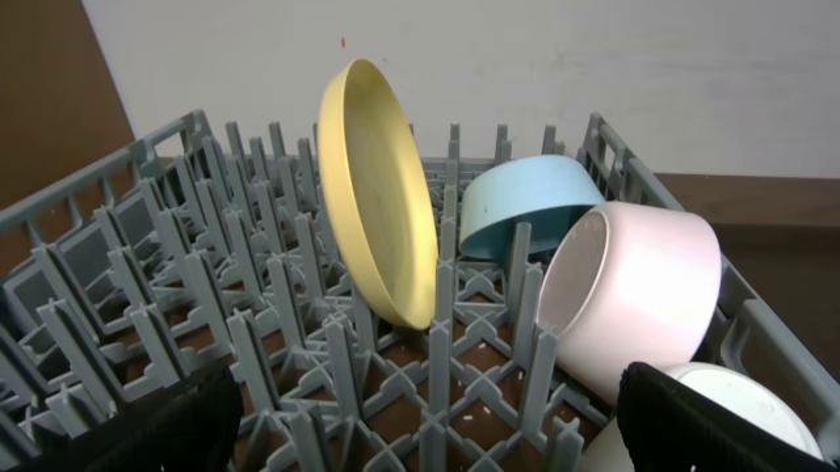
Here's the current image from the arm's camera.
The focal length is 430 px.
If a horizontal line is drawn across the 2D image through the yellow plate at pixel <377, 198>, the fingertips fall below it.
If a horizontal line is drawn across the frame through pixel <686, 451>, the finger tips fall above it.
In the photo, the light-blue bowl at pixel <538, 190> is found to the right of the gripper.
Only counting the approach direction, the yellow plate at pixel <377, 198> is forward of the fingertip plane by 23.4 centimetres.
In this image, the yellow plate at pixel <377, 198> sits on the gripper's left.
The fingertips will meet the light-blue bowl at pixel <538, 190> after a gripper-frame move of 8.0 centimetres right, 3.0 centimetres down and 20.9 centimetres forward.
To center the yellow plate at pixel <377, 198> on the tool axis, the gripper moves 3.5 centimetres left and 4.5 centimetres down.
